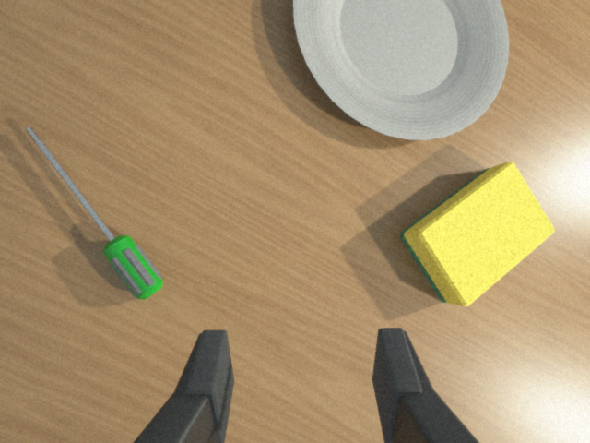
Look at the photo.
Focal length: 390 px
What's the z-distance of the surface at column 407, row 241 from the camera? Reply in plain English.
=> Looks like 11.2 inches.
Is the surface at column 70, row 184 farther from the camera than the sponge at column 477, row 234, or is it the other way around? Reply in plain English.
=> The sponge at column 477, row 234 is the more distant one.
Less than 5 inches between the lens and the plate at column 407, row 60? Yes or no?
=> No
